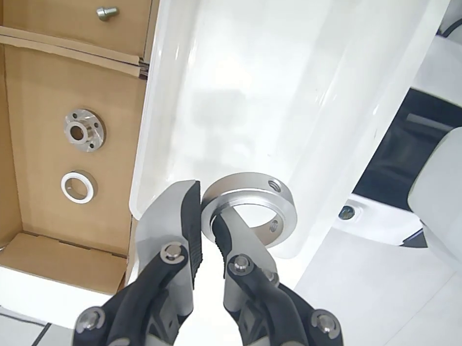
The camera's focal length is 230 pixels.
width of the flanged hub at x=85, y=129?

roughly 5.9 centimeters

For the flanged hub at x=85, y=129 and the bolt at x=106, y=14, which is farther from the camera?

the flanged hub

Give an estimate of the distance between the flanged hub at x=85, y=129 and the bolt at x=106, y=14.

roughly 13.2 centimeters

